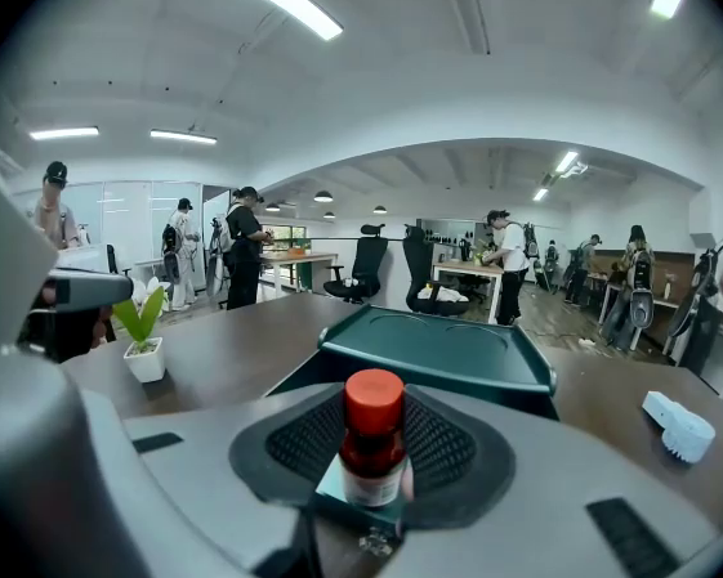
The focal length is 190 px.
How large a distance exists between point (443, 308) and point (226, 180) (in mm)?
5292

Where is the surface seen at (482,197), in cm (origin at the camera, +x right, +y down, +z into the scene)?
(317.0, -245.5, 430.8)

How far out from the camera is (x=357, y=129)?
7.361ft

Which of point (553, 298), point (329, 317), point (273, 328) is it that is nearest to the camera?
point (273, 328)

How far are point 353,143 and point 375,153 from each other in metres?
0.393

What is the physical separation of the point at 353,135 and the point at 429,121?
3.522 feet

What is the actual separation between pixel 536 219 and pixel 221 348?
6.422 meters

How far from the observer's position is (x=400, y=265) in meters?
2.221

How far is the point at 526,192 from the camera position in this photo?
3.887m

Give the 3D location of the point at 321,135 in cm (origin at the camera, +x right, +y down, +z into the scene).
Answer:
(-67.0, -241.9, 260.5)

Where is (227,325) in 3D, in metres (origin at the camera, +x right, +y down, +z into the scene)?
(-0.324, 0.086, 0.421)

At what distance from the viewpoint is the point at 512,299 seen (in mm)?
2031

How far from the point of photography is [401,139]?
1.958 meters

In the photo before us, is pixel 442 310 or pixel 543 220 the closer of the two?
pixel 442 310

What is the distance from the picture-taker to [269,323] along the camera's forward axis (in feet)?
1.476

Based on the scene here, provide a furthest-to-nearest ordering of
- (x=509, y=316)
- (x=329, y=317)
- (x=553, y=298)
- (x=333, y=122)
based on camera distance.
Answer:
(x=553, y=298) > (x=333, y=122) > (x=509, y=316) > (x=329, y=317)

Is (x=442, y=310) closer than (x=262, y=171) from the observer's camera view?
Yes

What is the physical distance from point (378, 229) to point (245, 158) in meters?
4.338

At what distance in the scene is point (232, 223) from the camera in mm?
1670

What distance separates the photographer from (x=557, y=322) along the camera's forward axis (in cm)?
220.0

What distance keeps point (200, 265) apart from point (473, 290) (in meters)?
5.688

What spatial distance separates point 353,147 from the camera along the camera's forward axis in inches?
92.18

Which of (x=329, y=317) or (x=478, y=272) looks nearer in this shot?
(x=329, y=317)
